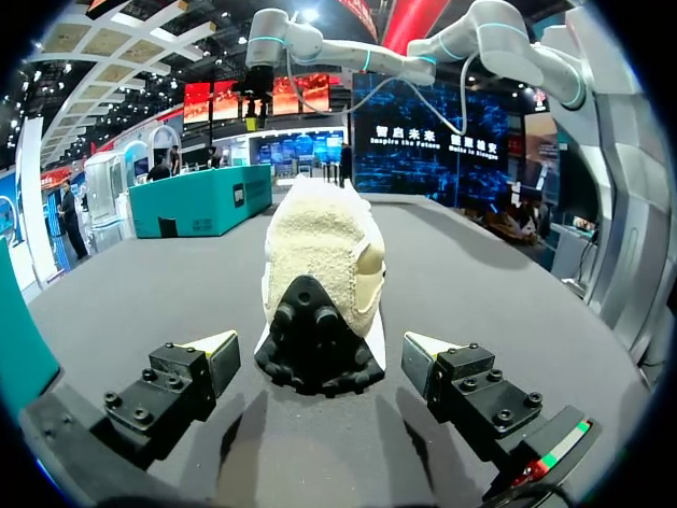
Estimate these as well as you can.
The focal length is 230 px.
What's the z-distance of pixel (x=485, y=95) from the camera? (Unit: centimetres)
188.1 cm
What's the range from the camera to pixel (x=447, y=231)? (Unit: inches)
17.8 in
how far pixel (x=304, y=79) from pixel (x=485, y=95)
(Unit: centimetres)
396.1 cm
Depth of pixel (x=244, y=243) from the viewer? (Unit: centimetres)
38.9 cm
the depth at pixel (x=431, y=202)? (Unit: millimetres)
791 mm
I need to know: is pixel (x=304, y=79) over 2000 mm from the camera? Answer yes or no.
yes
